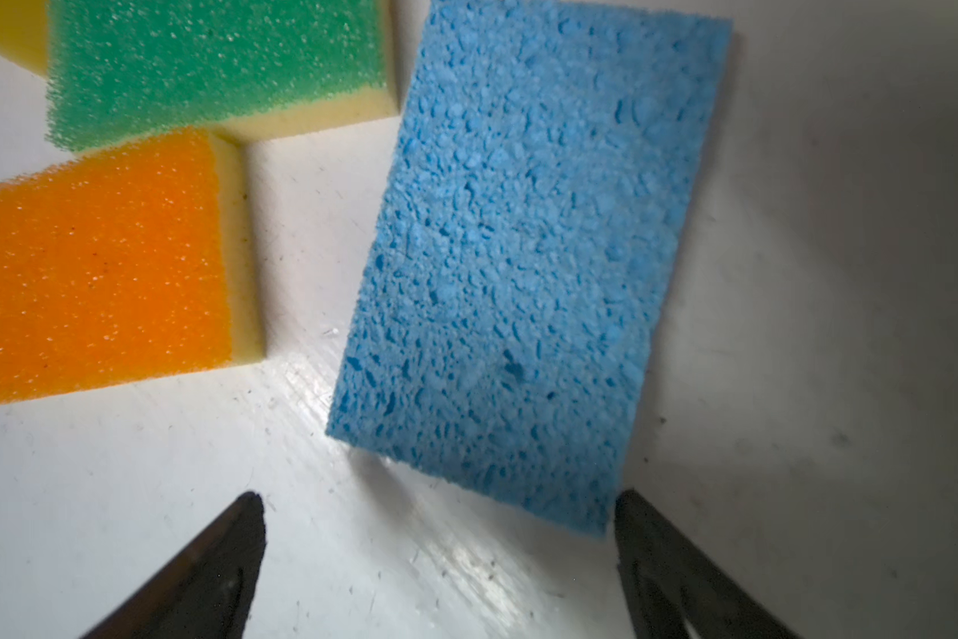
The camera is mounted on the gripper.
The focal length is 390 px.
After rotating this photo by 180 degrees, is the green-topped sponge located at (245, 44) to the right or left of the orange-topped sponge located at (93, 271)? left
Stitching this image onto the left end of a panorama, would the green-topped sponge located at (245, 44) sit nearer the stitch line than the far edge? no
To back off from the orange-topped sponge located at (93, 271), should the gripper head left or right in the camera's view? right
